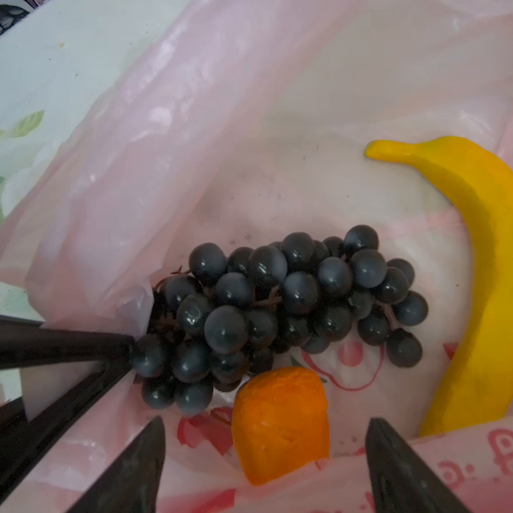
<question>Give me the fingertip distance to the orange. A rough figure will do.</question>
<answer>2 cm</answer>
<question>Give me the fingertip distance to the yellow plastic banana. A rough figure will do.</question>
<answer>16 cm</answer>
<question>Give me the fingertip distance to the black oval fruit at pixel (x=404, y=349). A rough figure will do.</question>
<answer>9 cm</answer>
